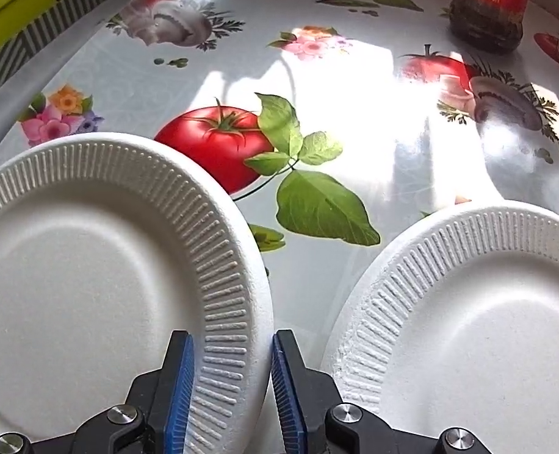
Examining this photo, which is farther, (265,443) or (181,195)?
(181,195)

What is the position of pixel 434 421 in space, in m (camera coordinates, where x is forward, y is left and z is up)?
(0.113, -0.057, -0.067)

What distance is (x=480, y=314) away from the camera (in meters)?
0.133

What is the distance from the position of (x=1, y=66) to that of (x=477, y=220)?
0.398 m

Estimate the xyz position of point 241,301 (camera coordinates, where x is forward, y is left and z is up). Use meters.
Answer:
(0.122, 0.012, -0.025)

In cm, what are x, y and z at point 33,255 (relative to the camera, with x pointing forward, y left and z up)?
(14.3, 11.0, -1.2)

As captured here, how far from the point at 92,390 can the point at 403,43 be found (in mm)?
287

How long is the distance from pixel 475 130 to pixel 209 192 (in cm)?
16.0

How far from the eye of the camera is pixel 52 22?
0.984 feet

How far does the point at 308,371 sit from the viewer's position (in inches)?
3.84

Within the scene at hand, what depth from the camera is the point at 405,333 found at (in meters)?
0.127

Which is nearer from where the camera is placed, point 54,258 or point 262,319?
point 262,319

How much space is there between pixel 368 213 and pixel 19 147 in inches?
8.06

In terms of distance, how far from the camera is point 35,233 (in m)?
0.148

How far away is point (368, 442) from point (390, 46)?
0.844 ft

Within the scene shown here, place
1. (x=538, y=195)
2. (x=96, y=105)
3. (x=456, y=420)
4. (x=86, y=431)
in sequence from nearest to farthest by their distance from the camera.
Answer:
(x=86, y=431)
(x=456, y=420)
(x=538, y=195)
(x=96, y=105)

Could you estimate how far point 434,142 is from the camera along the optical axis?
0.626 ft

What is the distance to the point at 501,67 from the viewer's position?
0.772 feet

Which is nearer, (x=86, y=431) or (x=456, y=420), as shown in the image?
(x=86, y=431)

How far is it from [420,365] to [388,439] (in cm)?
6.1

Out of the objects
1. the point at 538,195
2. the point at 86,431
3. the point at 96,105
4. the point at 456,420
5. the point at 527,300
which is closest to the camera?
the point at 86,431

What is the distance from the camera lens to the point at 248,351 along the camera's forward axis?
113mm

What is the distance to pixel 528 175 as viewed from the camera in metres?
0.177
